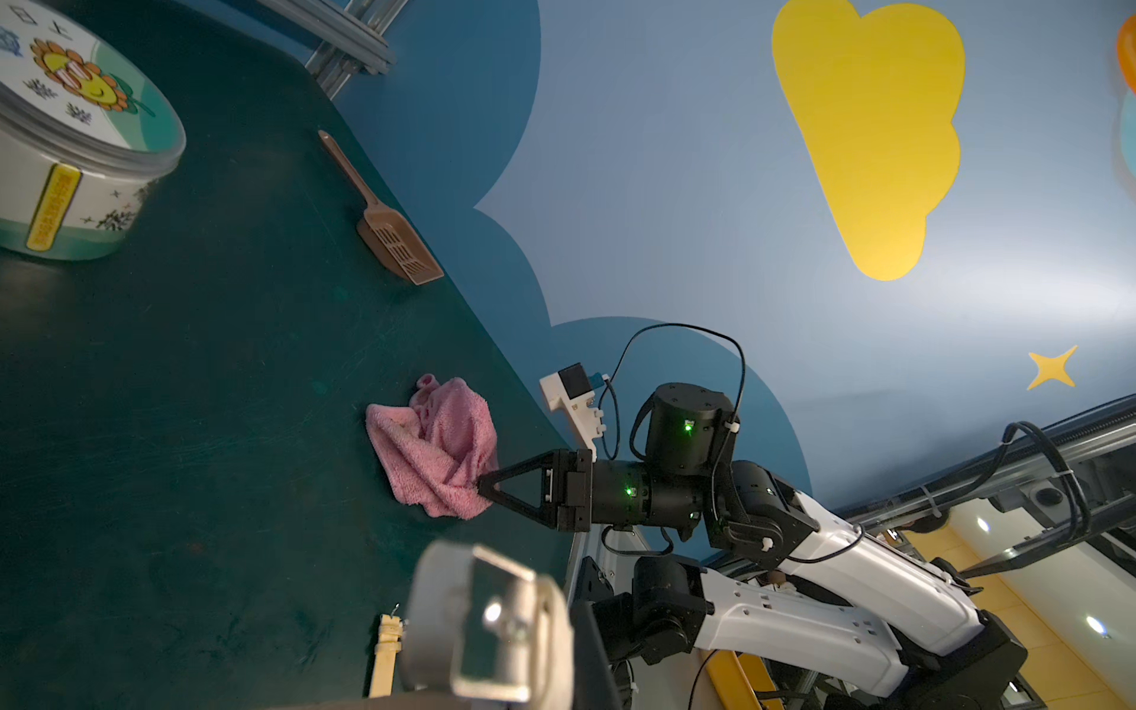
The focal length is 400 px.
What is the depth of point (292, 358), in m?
0.32
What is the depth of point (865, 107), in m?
0.48
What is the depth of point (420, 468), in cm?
33.9
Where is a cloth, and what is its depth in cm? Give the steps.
Location: (435, 437)
Opposite edges: (415, 392), (470, 517)
Size in pixels = √((470 − 415)² + (517 − 392)²) = 137 px
Real size ≈ 13.6 cm
Depth = focal length × real size / size in pixels = 400 × 13.6 / 137 = 39.7 cm
